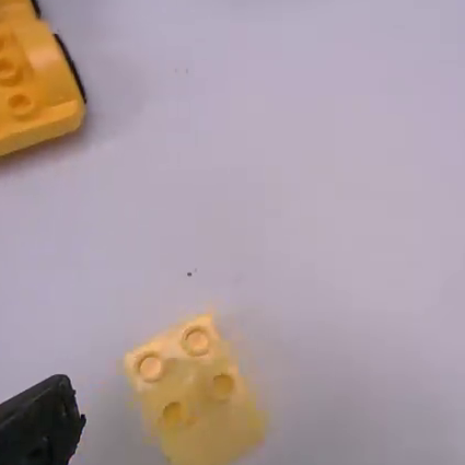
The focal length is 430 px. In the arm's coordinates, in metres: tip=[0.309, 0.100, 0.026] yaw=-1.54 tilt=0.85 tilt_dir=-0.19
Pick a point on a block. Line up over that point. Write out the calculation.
Block: pixel (206, 420)
Where the gripper would land: (253, 401)
Gap right in the image ≈ -0.015 m
Gap up in the image ≈ -0.006 m
Image right, in the arm's axes = (cos(yaw), sin(yaw)) = (cos(-1.54), sin(-1.54)) = (0.031, -1.000)
Image up, in the arm's axes = (-sin(yaw), cos(yaw)) = (1.000, 0.031)
Move = gap right * image right + gap up * image up = -0.015 * (0.031, -1.000) + (-0.006) * (1.000, 0.031) = (-0.006, 0.015) m
Target = tip + move = (0.309, 0.100) + (-0.006, 0.015) = (0.303, 0.115) m
Length of the move = sqrt((-0.006)^2 + 0.015^2) = 0.016 m
Lined up before moving (within 0.02 m)? 0.016 < 0.02, so yes
